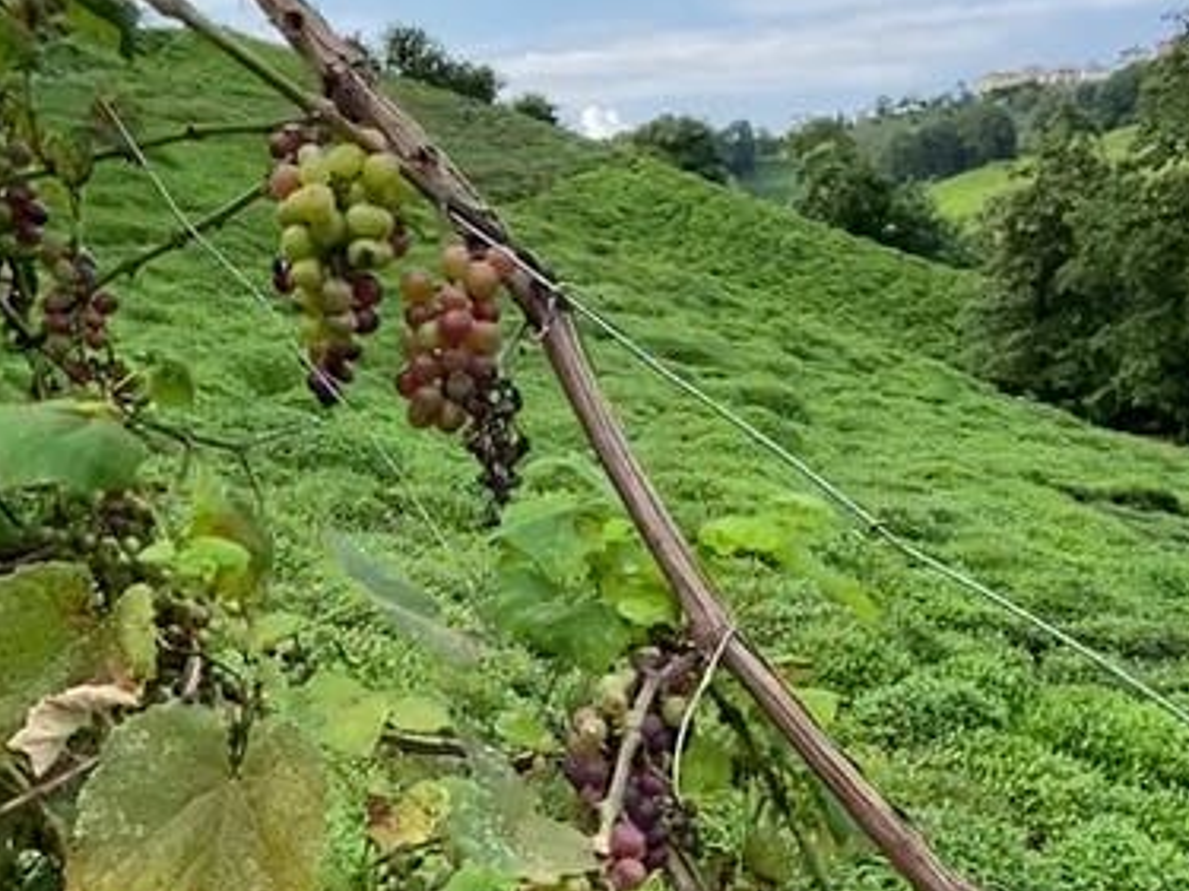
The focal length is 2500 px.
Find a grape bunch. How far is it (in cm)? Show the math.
Position in the image: (334, 245)
Endpoints: (334, 141), (334, 401)
Apparent size = 401 - 141 = 260 px
Physical size: about 12.3 cm
Distance from the camera = focal length * physical size / apparent size = 2500 * 12.3 / 260 = 118.3 cm
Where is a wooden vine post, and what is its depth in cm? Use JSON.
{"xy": [680, 559], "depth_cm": 119.2}
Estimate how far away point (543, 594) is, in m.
1.537
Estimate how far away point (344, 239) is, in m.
1.187
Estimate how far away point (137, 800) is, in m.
1.284
